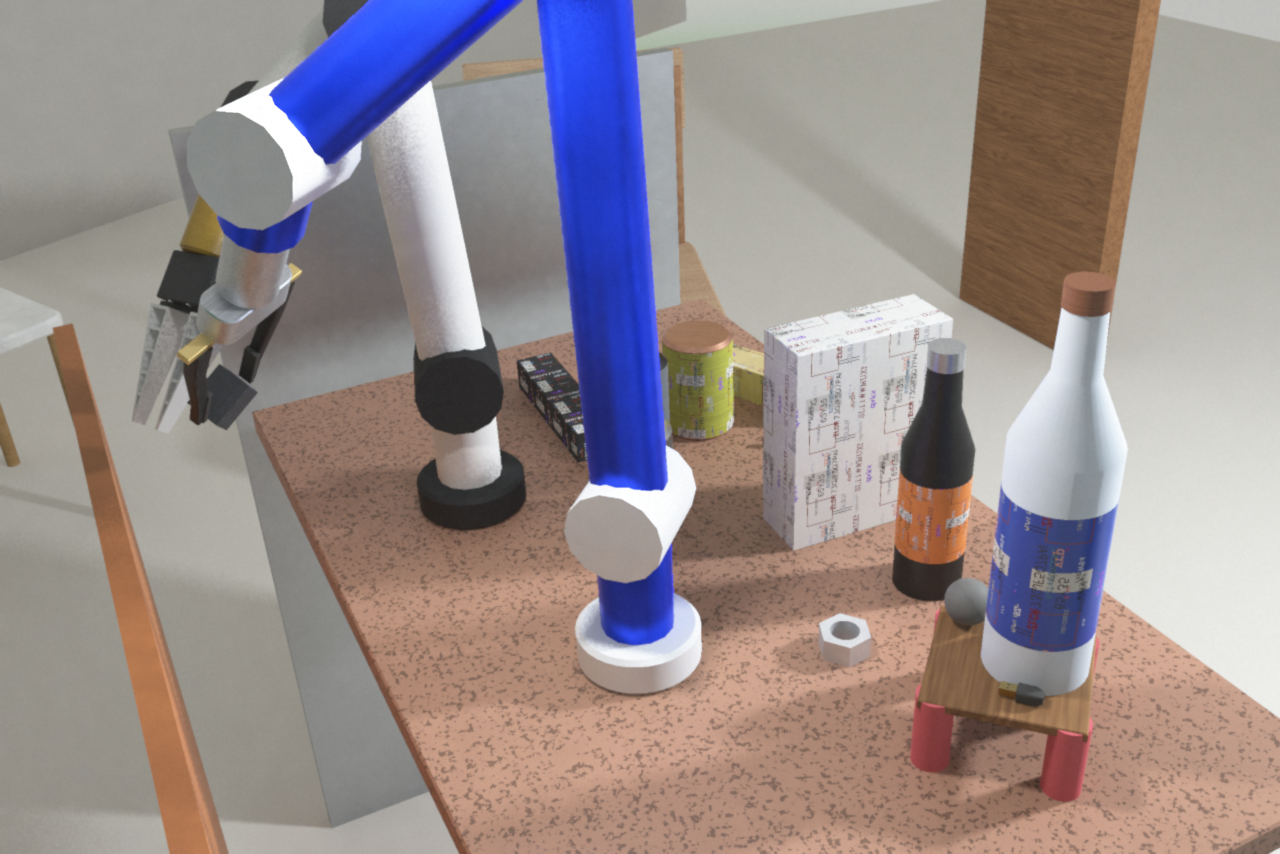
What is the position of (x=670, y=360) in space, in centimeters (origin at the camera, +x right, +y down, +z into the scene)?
(3.2, -6.9, 130.7)

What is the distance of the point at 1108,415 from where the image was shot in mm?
803

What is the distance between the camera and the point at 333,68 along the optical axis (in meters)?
0.78

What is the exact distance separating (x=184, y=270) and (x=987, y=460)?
75.76 inches

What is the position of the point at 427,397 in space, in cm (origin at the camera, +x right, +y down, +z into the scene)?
(-19.2, -2.7, 114.6)

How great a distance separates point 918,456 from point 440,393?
1.402 feet

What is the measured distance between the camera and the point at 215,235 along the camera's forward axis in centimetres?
114.9

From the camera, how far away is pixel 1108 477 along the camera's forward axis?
0.81 m

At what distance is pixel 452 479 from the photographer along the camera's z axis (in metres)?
1.21

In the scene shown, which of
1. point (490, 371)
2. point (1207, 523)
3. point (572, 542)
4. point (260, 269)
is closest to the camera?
point (260, 269)

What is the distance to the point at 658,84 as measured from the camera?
158.9 centimetres

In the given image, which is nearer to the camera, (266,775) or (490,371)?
(490,371)

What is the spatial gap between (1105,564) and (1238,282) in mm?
2905

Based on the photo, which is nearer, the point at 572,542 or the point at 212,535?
the point at 572,542

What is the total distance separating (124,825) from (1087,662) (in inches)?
60.88

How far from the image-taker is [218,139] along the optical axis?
790mm

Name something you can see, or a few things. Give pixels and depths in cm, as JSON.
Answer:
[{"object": "block", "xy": [227, 396], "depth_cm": 104.5}, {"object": "ball", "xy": [966, 601], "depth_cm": 94.4}]

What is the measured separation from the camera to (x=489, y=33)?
5343mm
